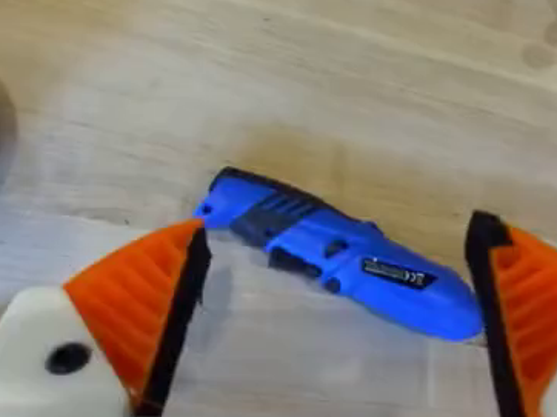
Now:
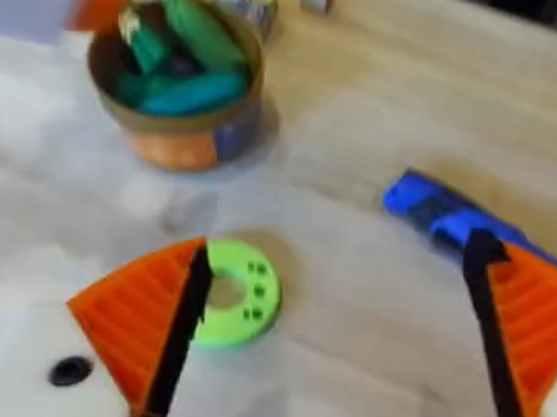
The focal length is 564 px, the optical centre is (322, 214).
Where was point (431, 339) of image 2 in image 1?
[287, 388]
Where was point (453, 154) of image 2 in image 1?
[276, 120]
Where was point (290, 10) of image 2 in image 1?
out of view
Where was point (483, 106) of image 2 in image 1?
[306, 40]
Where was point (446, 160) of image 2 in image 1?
[270, 131]
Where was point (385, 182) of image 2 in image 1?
[191, 182]
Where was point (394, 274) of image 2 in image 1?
[226, 313]
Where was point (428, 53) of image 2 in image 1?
out of view
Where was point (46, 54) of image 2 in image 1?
out of view
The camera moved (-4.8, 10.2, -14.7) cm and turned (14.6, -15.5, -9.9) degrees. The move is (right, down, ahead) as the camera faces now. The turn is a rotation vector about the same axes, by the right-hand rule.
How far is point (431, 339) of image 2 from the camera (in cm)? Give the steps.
In image 1: (287, 388)
Lens distortion: small
With the camera's turn undone = (287, 388) rotated by (-14.6, 15.5, 9.9) degrees = (399, 571)
Shift in y = 571 - 339 = 232 px
Pixels from centre = 571 - 214 = 357 px
Depth = (focal length * move down - pixels from centre * move ahead) / shift = (564 * 10.2 - 357 * (-14.7)) / 232 = (5752.8 - (-5247.9)) / 232 = 11000.7 / 232 = 47.4 cm
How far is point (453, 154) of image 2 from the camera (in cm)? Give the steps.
In image 1: (276, 120)
Lens distortion: small
With the camera's turn undone = (276, 120) rotated by (-14.6, 15.5, 9.9) degrees = (434, 271)
Shift in y = 271 - 154 = 117 px
Pixels from centre = 271 - 214 = 57 px
Depth = (focal length * move down - pixels from centre * move ahead) / shift = (564 * 10.2 - 57 * (-14.7)) / 117 = (5752.8 - (-837.9)) / 117 = 6590.7 / 117 = 56.3 cm
